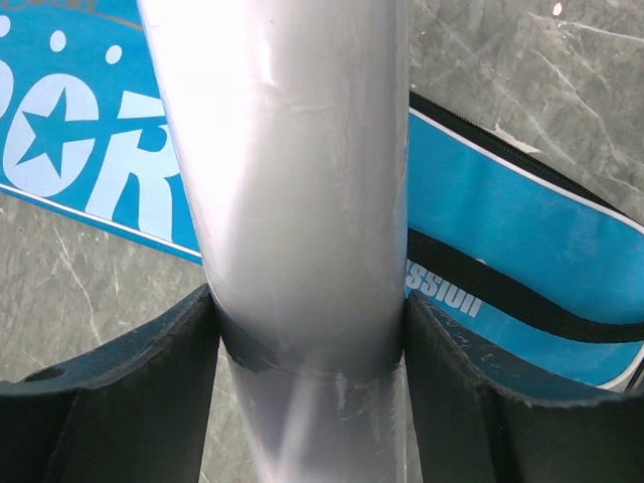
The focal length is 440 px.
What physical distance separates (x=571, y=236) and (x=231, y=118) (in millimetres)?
215

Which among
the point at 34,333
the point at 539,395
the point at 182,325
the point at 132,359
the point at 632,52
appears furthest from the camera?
the point at 34,333

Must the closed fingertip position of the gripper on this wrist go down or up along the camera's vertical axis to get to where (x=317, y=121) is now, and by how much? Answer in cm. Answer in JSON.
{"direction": "up", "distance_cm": 4.3}

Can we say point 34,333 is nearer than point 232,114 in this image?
No

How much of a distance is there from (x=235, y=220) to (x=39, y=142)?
13.73 inches

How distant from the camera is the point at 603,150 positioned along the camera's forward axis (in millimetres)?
251

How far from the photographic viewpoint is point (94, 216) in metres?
0.342

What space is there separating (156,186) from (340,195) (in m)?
0.267

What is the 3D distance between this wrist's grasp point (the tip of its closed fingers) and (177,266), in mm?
213

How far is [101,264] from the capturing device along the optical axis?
0.356 m

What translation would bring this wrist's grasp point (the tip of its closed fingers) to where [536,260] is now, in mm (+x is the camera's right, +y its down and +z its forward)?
(124, -8, 93)

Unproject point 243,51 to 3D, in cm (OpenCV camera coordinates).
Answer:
(-1.5, -3.7, 8.5)

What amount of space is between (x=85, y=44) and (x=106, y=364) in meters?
0.369

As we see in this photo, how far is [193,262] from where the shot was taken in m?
0.319

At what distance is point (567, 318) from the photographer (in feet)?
0.710

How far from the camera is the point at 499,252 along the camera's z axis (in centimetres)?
25.0

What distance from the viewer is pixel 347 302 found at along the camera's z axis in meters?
0.112

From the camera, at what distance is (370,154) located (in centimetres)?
9.7

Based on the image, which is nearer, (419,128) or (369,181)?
(369,181)

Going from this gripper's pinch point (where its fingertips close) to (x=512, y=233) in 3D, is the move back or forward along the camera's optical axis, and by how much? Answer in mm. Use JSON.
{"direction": "forward", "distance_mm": 98}

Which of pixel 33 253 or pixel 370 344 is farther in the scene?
pixel 33 253

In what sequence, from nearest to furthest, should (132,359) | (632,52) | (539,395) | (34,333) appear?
(539,395), (132,359), (632,52), (34,333)

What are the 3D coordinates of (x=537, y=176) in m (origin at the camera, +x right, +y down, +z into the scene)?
(0.124, -0.037, 0.245)

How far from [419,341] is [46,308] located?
36.2 cm

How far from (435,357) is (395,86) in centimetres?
6.4

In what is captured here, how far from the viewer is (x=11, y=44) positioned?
0.386 meters

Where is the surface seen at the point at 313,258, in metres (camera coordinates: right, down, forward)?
(-0.002, 0.004, 0.104)
